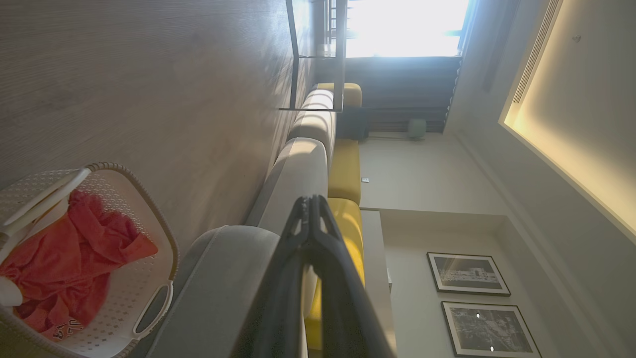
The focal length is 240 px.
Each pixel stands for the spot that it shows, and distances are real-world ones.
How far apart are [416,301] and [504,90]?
256.6cm

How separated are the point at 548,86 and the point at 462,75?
1.260m

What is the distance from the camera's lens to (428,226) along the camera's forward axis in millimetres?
2763

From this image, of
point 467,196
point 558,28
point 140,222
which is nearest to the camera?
point 140,222

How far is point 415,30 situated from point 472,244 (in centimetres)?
283.7

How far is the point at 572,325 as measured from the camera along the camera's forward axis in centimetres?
159.6

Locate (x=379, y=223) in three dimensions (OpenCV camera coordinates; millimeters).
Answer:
(679, 570, 2600)

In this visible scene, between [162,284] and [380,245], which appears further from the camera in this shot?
[380,245]

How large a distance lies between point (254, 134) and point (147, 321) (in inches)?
39.01

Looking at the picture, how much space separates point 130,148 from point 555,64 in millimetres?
3038

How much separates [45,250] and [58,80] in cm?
29.3

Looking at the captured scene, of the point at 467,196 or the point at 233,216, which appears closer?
the point at 233,216

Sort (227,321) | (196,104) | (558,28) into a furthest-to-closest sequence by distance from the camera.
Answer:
(558,28) > (196,104) > (227,321)

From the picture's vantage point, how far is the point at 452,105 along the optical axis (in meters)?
3.497

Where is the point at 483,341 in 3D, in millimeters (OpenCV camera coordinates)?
(1280, 1316, 1777)

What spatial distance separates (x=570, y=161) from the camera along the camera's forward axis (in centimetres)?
185.4

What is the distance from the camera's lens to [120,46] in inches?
20.71

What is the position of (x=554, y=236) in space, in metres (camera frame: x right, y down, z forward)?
(2.085, 0.588, 2.020)

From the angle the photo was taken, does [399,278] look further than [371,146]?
No

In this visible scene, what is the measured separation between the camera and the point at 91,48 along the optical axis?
46.3 centimetres

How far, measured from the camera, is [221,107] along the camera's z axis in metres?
0.974

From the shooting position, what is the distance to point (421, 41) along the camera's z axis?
334.1cm

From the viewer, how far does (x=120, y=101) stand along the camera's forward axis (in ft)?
1.751
